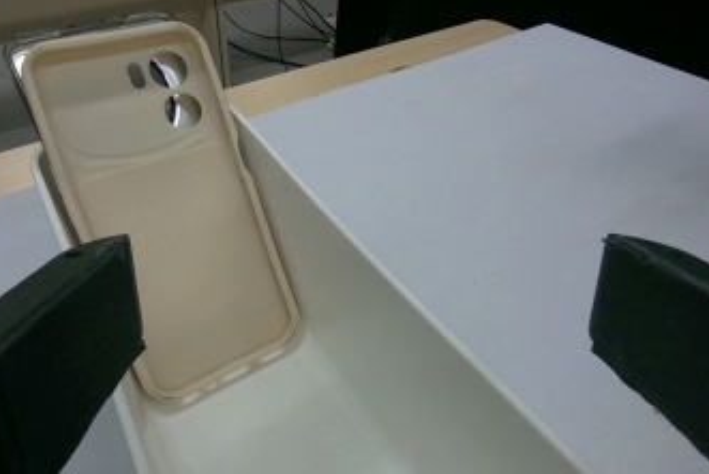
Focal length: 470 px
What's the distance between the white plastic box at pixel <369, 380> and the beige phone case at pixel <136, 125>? 160 millimeters.
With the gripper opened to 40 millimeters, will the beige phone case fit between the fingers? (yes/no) No.
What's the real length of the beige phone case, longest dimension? 172 millimeters.
